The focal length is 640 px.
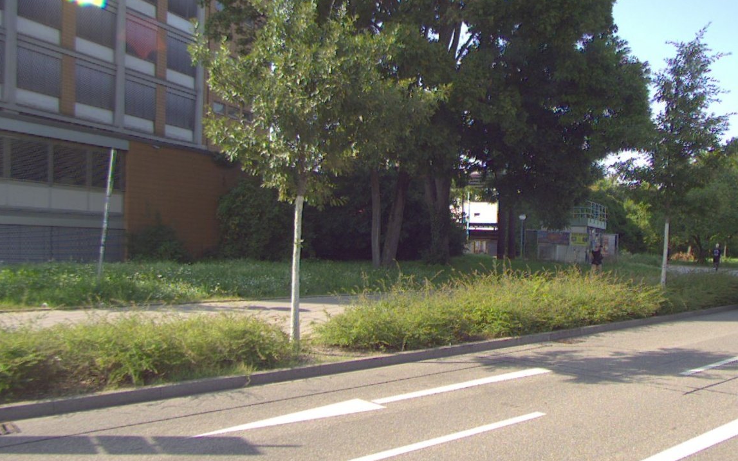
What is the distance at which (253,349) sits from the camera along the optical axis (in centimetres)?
814

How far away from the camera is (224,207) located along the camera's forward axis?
28385mm

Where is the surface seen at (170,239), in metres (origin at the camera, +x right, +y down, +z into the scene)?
(-7.48, 0.34, 24.78)

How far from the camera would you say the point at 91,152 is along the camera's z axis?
2413 centimetres

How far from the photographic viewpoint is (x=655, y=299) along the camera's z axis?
46.1 feet

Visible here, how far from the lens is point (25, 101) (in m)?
35.3

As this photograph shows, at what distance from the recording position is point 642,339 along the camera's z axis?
10896 millimetres

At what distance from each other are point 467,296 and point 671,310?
6.19 meters

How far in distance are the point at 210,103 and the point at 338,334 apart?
3.61 metres

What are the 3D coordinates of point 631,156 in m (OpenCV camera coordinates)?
(7.10, -1.93, 16.89)

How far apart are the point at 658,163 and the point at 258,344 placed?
11.8 meters

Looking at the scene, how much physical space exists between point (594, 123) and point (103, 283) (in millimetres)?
15012

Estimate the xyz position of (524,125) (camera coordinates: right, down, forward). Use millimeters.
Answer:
(4771, -3085, 19356)

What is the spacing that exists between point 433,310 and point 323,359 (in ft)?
7.61

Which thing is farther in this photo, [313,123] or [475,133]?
[475,133]

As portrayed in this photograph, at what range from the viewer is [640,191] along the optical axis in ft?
53.5

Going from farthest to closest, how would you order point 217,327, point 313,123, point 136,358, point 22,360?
point 313,123
point 217,327
point 136,358
point 22,360

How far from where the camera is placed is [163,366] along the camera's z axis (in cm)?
724

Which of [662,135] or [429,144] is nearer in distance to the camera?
[662,135]

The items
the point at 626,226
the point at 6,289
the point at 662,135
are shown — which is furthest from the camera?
the point at 626,226

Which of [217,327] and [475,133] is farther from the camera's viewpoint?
[475,133]

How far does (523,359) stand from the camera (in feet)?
29.1

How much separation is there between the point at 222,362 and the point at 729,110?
14.5 metres
